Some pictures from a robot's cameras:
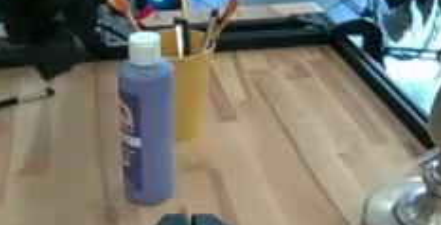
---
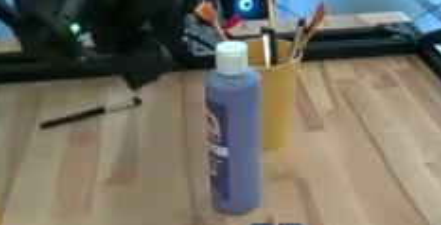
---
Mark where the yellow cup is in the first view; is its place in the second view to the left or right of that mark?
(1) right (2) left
(1)
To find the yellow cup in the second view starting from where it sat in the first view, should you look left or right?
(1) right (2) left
(1)
